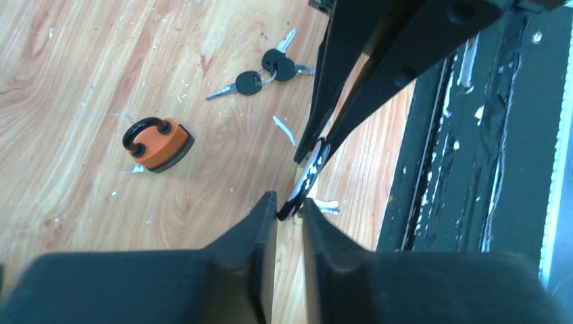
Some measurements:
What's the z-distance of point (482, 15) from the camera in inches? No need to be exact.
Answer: 4
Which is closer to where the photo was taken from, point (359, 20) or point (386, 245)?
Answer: point (359, 20)
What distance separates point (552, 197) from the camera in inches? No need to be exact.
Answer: 11
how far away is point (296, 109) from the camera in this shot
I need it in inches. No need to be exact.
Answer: 11
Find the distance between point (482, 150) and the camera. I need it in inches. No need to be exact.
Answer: 11
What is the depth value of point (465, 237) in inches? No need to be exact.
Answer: 10
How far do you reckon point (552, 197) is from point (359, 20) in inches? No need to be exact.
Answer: 11
